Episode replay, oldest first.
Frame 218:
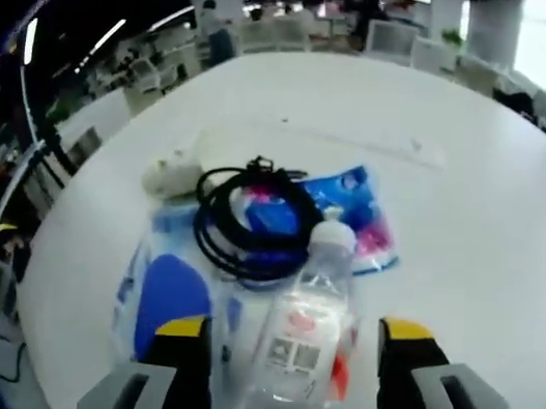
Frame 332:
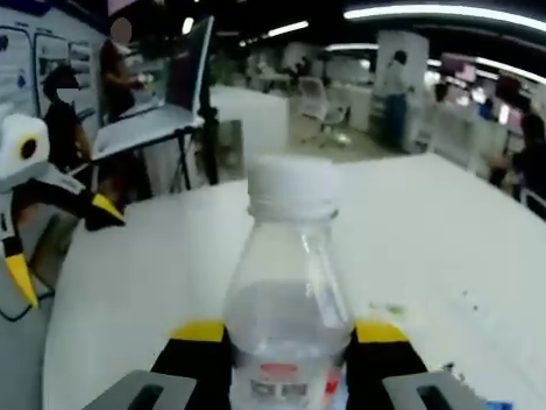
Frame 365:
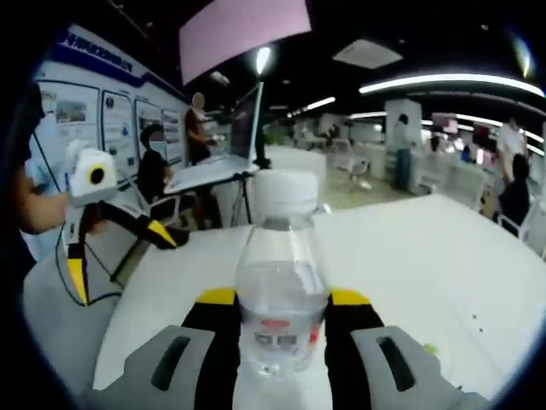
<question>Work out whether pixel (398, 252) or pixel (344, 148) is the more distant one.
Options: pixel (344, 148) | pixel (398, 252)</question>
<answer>pixel (344, 148)</answer>
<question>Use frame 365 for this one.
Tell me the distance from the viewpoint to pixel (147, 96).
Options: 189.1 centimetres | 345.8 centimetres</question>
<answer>189.1 centimetres</answer>
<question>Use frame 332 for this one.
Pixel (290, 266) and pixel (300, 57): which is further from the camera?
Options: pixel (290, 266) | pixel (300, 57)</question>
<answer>pixel (300, 57)</answer>
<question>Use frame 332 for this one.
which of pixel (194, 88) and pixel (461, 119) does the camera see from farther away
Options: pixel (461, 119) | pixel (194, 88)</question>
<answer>pixel (461, 119)</answer>
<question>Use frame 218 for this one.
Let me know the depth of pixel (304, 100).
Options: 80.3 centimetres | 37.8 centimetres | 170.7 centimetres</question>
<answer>37.8 centimetres</answer>
